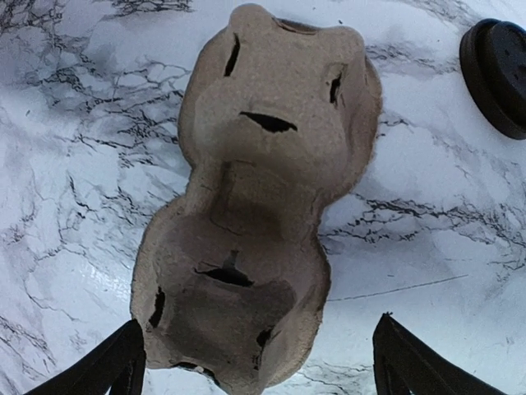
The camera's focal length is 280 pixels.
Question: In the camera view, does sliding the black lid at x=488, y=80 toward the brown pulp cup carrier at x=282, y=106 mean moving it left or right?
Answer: left

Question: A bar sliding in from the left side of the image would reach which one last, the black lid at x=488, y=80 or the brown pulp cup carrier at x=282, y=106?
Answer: the black lid

